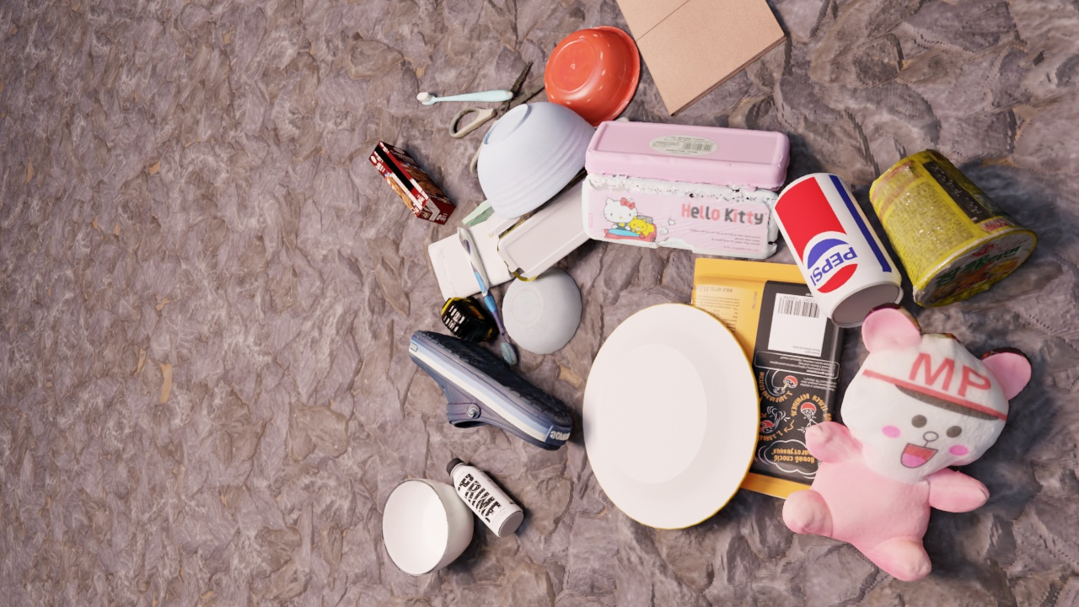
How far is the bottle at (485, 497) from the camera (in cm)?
93.2
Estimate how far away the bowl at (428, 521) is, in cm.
95.5
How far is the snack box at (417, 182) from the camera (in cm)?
106.3
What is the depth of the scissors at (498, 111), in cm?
101.2
